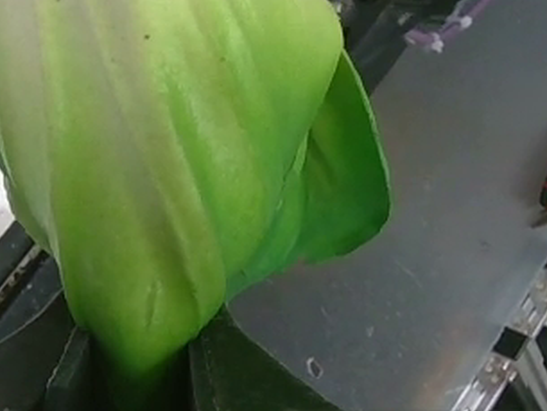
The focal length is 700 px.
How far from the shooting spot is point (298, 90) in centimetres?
10.8

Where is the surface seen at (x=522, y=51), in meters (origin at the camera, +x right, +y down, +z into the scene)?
(0.210, -0.132, 0.633)

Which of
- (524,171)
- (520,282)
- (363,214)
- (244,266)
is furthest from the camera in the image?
(520,282)

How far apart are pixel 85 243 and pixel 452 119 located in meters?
0.53

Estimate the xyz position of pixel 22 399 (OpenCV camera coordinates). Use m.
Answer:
(-0.028, 0.022, 0.075)

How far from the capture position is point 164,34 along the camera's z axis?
0.09 meters

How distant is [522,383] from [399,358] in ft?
0.78

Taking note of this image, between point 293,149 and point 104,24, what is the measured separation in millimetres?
40

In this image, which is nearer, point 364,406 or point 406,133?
point 406,133

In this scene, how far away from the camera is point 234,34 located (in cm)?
9.6

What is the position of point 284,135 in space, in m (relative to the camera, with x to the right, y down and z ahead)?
(0.001, -0.011, 0.109)

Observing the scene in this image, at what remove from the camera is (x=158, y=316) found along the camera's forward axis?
0.322 ft

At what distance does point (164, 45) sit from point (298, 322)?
447mm

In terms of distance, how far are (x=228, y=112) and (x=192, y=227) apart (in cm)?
1.7

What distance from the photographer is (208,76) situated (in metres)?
0.09

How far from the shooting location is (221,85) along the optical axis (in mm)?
96

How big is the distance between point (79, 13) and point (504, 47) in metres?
0.58

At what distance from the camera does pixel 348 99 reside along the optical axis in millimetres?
130

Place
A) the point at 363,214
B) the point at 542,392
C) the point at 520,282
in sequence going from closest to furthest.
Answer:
the point at 363,214
the point at 520,282
the point at 542,392

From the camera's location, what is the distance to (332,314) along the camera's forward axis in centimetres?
55.0

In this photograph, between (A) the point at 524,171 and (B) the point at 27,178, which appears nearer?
(B) the point at 27,178

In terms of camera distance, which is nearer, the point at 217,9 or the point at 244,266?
the point at 217,9

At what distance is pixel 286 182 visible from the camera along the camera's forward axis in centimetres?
12.3
